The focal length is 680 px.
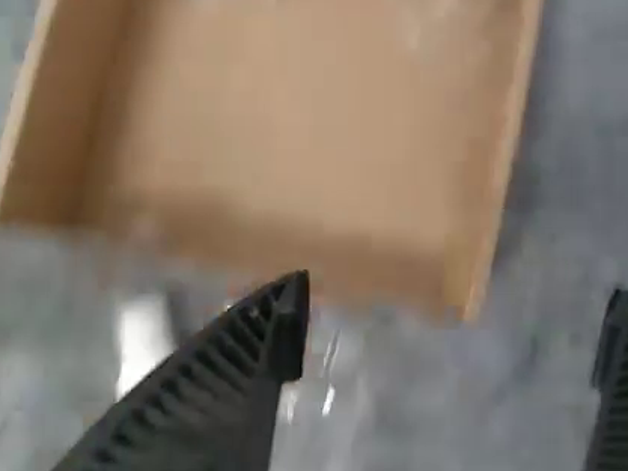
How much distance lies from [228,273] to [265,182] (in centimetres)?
4.3

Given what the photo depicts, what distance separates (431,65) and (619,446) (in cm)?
21.7

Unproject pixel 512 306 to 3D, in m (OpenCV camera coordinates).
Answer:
(0.074, 0.027, 0.250)

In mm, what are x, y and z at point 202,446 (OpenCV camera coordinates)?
(-14, 27, 91)

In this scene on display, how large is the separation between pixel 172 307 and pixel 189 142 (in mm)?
72

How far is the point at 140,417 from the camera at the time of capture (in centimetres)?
9.5

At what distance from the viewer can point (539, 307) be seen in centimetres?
24.9

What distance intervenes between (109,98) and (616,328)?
243mm

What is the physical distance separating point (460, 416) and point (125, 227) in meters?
0.154

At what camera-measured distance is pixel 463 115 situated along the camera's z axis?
0.908ft

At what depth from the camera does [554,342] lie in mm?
248

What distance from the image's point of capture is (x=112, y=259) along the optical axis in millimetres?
274

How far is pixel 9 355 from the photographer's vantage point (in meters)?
0.271

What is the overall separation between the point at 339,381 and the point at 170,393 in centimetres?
16.2

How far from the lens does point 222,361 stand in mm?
107

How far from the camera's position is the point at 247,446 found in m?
0.095

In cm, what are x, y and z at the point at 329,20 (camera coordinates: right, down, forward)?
(0.6, -9.3, 28.8)

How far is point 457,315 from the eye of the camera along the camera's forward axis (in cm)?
24.9
